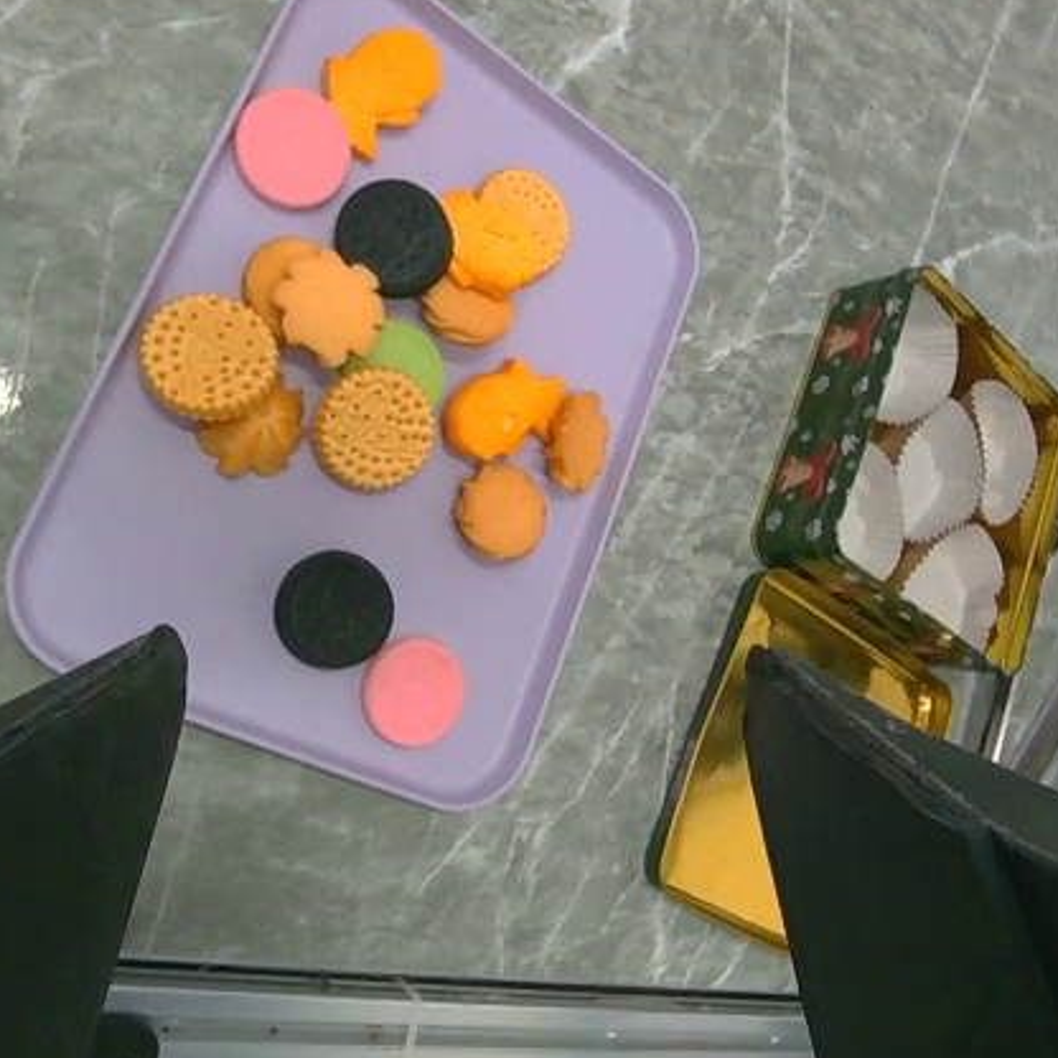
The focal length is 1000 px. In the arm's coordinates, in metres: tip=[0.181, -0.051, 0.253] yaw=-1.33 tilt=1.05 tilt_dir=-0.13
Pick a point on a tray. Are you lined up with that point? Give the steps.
Tray: at (100, 550)
Going straight down, the gripper lands at: (124, 621)
Gap right in the image ≈ -0.009 m
Gap up in the image ≈ 0.026 m
Image right, in the arm's axes = (cos(yaw), sin(yaw)) = (cos(-1.33), sin(-1.33)) = (0.238, -0.971)
Image up, in the arm's axes = (-sin(yaw), cos(yaw)) = (0.971, 0.238)
Move = gap right · image right + gap up · image up = -0.009 · (0.238, -0.971) + 0.026 · (0.971, 0.238) = (0.023, 0.015) m
Target = tip + move = (0.181, -0.051) + (0.023, 0.015) = (0.204, -0.036) m
Distance to move = √(0.023² + 0.015²) = 0.027 m
Lined up (within 0.02 m)? 0.027 ≥ 0.02, so no
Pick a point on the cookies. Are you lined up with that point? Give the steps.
Cookies: at (212, 354)
Going straight down, the gripper lands at: (124, 621)
Gap right in the image ≈ 0.022 m
Gap up in the image ≈ 0.095 m
Image right, in the arm's axes = (cos(yaw), sin(yaw)) = (cos(-1.33), sin(-1.33)) = (0.238, -0.971)
Image up, in the arm's axes = (-sin(yaw), cos(yaw)) = (0.971, 0.238)
Move = gap right · image right + gap up · image up = 0.022 · (0.238, -0.971) + 0.095 · (0.971, 0.238) = (0.097, 0.001) m
Target = tip + move = (0.181, -0.051) + (0.097, 0.001) = (0.278, -0.050) m
Distance to move = √(0.097² + 0.001²) = 0.097 m
Lined up (within 0.02 m)? 0.097 ≥ 0.02, so no
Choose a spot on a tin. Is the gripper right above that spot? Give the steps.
Tin: at (810, 436)
Going straight down, the gripper lands at: (124, 621)
Gap right in the image ≈ 0.329 m
Gap up in the image ≈ 0.096 m
Image right, in the arm's axes = (cos(yaw), sin(yaw)) = (cos(-1.33), sin(-1.33)) = (0.238, -0.971)
Image up, in the arm's axes = (-sin(yaw), cos(yaw)) = (0.971, 0.238)
Move = gap right · image right + gap up · image up = 0.329 · (0.238, -0.971) + 0.096 · (0.971, 0.238) = (0.172, -0.297) m
Target = tip + move = (0.181, -0.051) + (0.172, -0.297) = (0.353, -0.348) m
Distance to move = √(0.172² + (-0.297)²) = 0.343 m
Lined up (within 0.02 m)? 0.343 ≥ 0.02, so no
